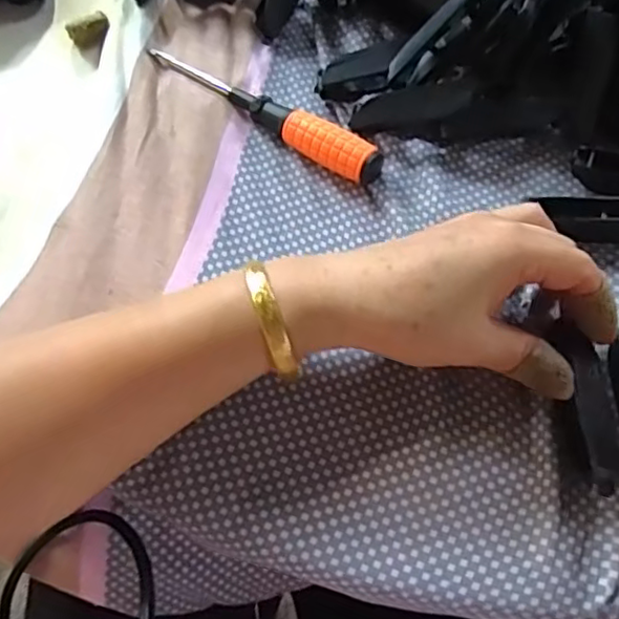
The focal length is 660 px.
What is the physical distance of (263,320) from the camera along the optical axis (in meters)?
0.257

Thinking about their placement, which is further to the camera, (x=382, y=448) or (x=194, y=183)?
(x=194, y=183)

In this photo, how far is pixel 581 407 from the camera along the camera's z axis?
278 millimetres

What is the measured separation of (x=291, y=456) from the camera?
295mm

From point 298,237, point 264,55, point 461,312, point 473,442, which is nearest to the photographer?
point 461,312

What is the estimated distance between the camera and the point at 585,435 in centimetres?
27.4

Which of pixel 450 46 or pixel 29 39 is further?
pixel 29 39

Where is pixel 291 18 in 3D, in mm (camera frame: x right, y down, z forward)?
(-11, -180, 401)

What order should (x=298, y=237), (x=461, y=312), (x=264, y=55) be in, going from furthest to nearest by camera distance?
(x=264, y=55)
(x=298, y=237)
(x=461, y=312)

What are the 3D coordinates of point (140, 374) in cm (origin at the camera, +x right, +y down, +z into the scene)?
(-6.4, 2.4, 25.7)

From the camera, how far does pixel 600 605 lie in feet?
0.851

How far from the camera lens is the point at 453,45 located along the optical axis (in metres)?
0.344

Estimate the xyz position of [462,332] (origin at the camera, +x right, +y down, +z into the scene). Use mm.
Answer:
(60, 9, 254)

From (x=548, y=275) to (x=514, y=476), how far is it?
90 mm

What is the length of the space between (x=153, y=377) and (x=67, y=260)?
114 mm

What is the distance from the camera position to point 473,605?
10.47 inches

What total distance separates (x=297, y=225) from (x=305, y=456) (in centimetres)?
12.0

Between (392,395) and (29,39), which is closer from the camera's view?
(392,395)

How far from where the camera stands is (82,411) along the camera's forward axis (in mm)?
254

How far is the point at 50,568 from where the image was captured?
1.161ft

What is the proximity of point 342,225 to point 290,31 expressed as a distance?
140mm

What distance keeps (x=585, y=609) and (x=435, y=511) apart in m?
0.070
